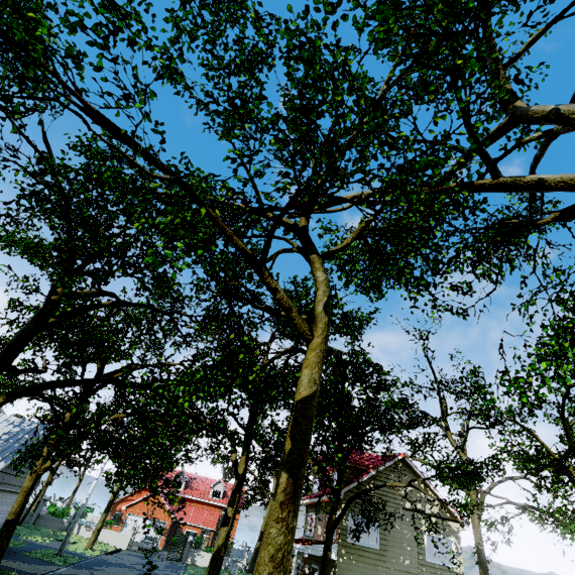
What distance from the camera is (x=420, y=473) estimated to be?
21733 mm

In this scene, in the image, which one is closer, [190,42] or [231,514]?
[190,42]

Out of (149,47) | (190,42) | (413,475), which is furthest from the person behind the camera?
(413,475)

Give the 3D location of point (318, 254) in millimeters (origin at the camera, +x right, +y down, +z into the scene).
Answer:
(1135, -1185, 11371)

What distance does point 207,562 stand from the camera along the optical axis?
36.2m

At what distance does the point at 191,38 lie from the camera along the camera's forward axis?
1094 centimetres

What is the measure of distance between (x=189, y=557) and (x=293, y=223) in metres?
41.1

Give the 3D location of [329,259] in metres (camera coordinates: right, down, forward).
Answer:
(4.21, -2.77, 31.27)

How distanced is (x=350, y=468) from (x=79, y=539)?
29055mm

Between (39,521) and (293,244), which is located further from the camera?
(39,521)

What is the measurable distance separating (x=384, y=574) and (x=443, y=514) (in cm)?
539

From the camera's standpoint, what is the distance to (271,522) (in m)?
6.60

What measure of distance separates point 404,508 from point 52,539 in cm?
2997

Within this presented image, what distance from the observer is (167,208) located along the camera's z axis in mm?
9023

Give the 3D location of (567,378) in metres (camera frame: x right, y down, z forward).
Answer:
(9.96, 3.21, 11.06)

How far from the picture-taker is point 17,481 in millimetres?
21161

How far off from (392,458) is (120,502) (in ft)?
152

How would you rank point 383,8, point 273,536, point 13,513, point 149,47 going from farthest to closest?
1. point 13,513
2. point 149,47
3. point 273,536
4. point 383,8

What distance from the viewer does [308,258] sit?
1151 centimetres

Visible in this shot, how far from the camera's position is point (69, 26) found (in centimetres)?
578

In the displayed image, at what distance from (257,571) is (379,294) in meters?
12.1

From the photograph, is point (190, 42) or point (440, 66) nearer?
point (440, 66)

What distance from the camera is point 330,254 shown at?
11484 millimetres
